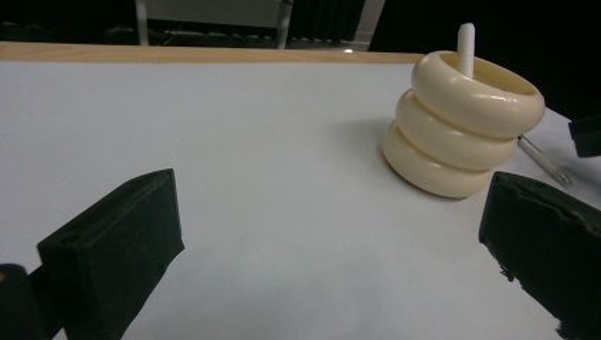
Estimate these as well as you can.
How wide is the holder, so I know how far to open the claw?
About 130 millimeters.
